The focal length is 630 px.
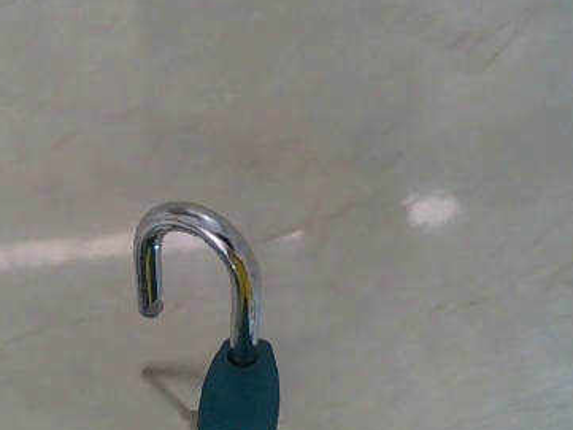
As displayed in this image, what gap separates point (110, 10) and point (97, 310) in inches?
2.39

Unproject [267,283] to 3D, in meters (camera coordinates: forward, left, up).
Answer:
(0.124, 0.004, -0.014)

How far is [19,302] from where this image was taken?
12.5cm

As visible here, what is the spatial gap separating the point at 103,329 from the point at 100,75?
0.06 metres

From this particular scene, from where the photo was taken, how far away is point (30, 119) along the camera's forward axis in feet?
0.35

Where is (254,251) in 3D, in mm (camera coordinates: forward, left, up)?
(120, 6, -7)

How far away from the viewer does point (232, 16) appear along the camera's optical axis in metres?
0.10

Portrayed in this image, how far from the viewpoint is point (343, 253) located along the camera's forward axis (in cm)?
12.0

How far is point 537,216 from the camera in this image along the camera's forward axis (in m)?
0.12

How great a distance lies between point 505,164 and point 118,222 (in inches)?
2.77

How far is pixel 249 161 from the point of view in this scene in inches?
4.37

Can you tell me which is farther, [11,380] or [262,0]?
[11,380]

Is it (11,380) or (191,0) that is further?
(11,380)

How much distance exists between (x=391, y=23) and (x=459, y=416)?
89mm

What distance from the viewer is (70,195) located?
0.373 ft

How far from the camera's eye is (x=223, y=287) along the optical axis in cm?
12.4

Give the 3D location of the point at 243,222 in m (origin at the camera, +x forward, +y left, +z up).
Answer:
(0.117, 0.008, -0.002)

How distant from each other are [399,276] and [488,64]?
0.04 meters

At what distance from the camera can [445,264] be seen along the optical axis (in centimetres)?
12.2

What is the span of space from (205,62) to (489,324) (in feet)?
0.25
